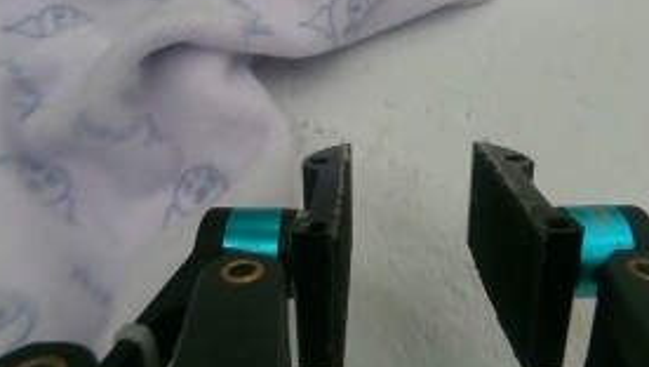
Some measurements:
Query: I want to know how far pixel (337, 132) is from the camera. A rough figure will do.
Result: about 0.17m
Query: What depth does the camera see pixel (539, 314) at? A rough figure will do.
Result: about 0.07m
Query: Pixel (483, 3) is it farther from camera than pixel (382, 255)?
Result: yes
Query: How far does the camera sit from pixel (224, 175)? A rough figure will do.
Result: about 0.15m
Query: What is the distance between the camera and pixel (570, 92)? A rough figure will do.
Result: about 0.17m
